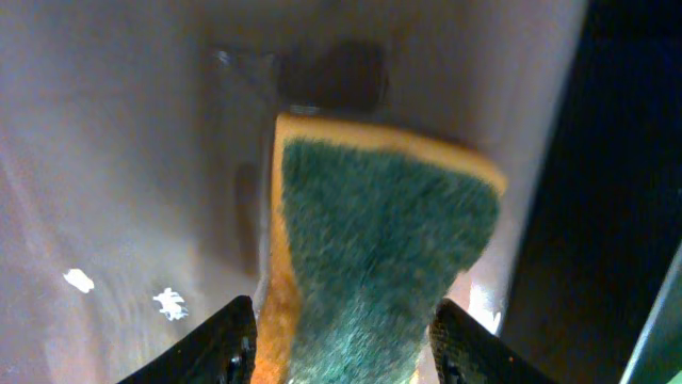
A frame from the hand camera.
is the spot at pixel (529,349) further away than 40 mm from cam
yes
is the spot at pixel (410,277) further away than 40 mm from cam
yes
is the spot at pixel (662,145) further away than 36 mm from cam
yes
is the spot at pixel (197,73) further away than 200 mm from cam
no
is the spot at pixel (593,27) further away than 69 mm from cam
yes
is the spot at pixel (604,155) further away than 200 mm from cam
no
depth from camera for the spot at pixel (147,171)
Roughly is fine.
roughly 95 mm
